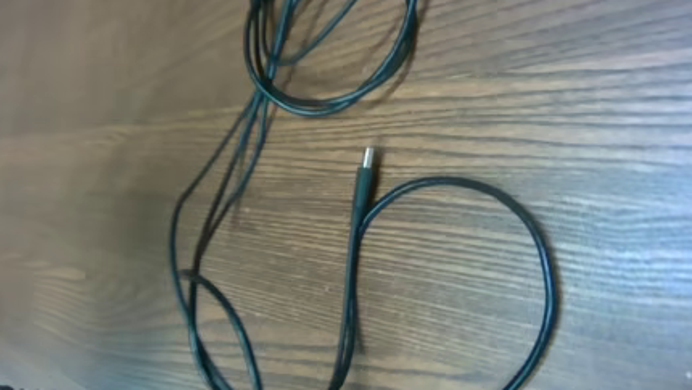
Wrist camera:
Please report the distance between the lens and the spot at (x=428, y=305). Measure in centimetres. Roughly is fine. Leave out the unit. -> 30
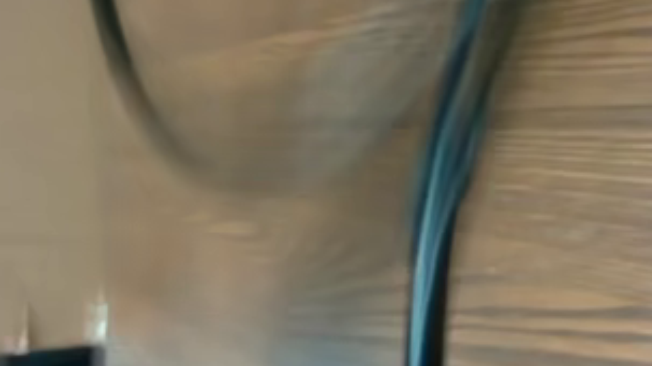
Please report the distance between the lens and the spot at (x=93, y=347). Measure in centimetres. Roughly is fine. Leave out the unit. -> 102
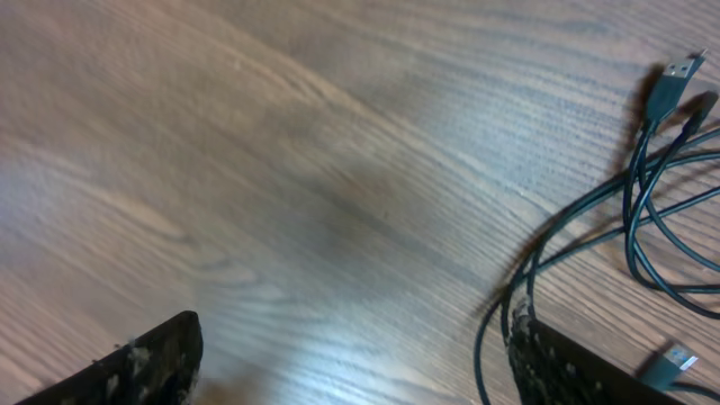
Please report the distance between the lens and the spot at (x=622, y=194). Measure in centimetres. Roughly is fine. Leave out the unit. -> 25
